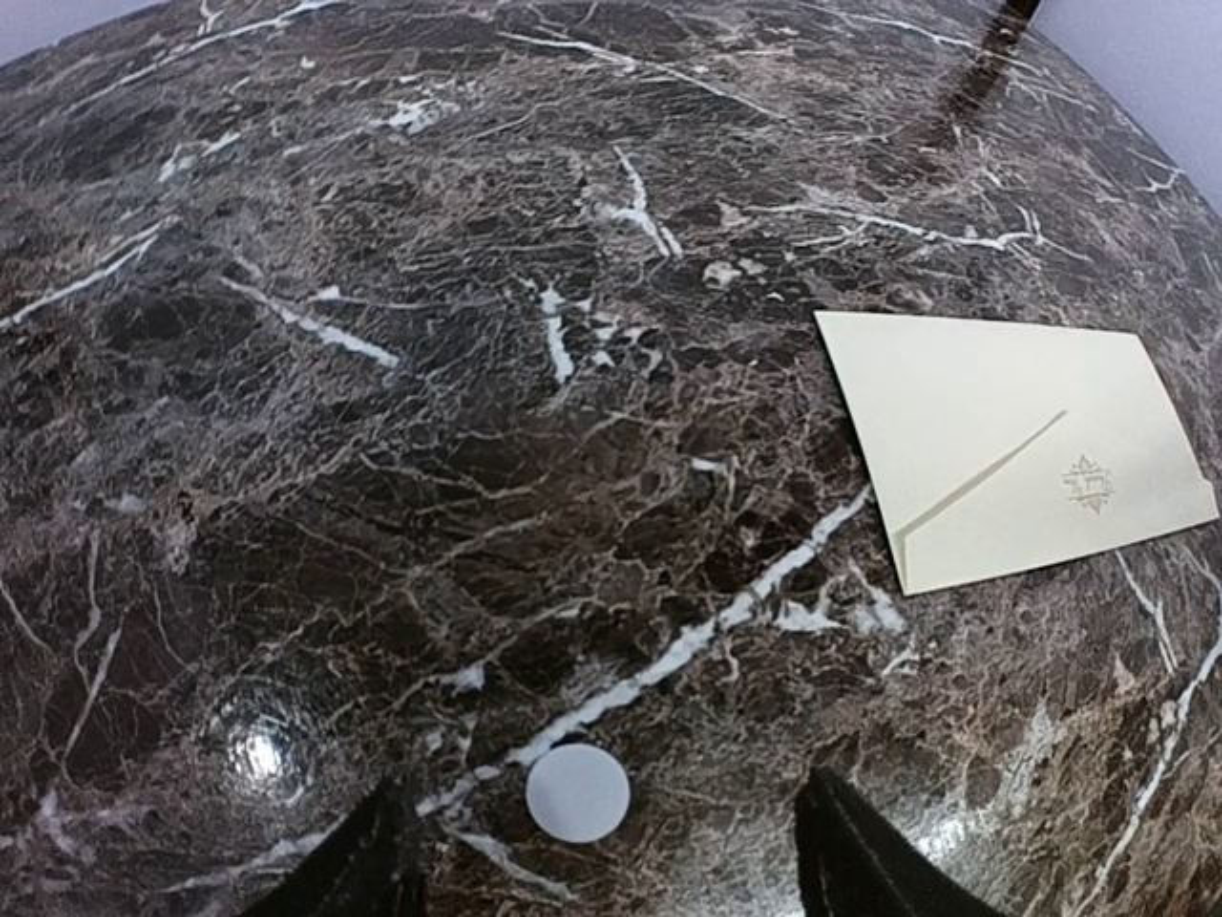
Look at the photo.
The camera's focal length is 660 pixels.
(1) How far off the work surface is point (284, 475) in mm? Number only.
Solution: 0
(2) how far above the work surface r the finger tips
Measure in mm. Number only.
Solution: 69
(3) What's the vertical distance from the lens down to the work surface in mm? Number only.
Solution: 174
